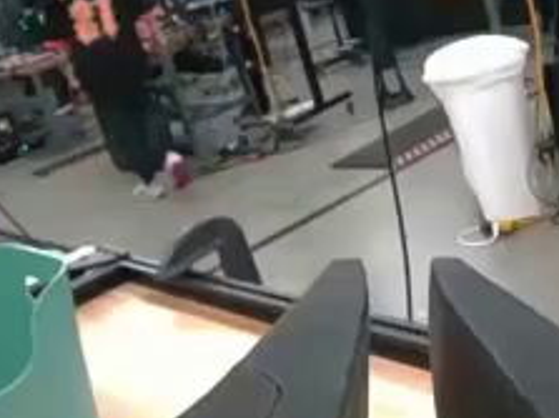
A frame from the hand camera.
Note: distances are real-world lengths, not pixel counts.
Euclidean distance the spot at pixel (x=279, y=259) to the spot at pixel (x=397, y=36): 3.21 metres
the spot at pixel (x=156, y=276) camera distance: 0.74 metres
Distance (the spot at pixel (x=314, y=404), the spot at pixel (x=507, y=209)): 2.78 metres
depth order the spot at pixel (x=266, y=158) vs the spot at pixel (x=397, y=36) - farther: The spot at pixel (x=397, y=36)
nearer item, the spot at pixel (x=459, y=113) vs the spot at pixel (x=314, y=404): The spot at pixel (x=314, y=404)
